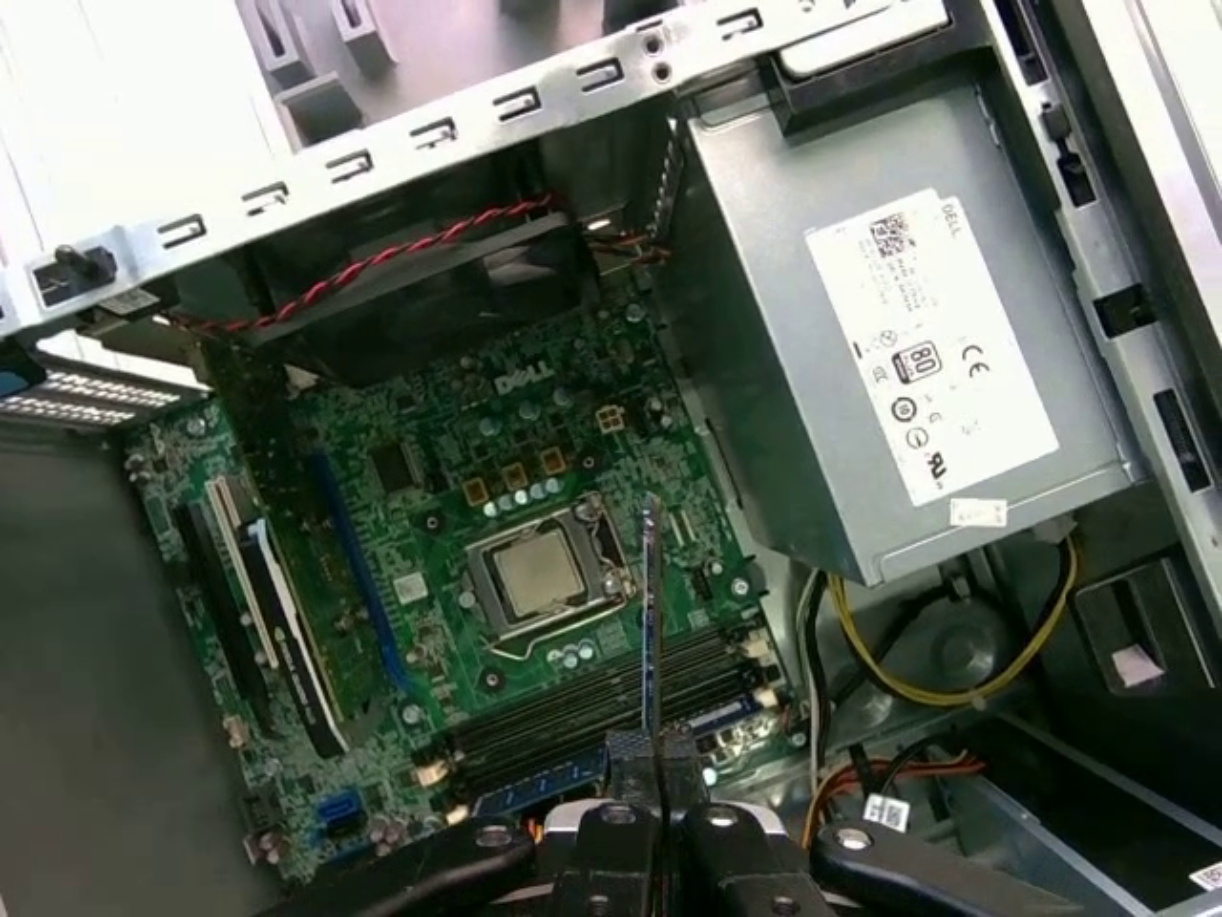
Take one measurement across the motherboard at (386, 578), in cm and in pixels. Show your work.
Actual size ≈ 24.5 cm
Edges: (189, 627), (722, 497)
Apparent size = √((722 − 189)² + (627 − 497)²) = 549 px
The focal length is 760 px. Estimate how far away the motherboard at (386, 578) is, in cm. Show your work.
Distance = focal length × actual size ÷ apparent size = 760 × 24.5 ÷ 549 = 33.9 cm
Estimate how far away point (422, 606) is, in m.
0.34
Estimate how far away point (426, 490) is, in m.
0.34
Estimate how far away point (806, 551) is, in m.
0.26
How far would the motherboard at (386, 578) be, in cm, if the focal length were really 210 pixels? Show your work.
Distance = focal length × actual size ÷ apparent size = 210 × 24.5 ÷ 549 = 9.4 cm
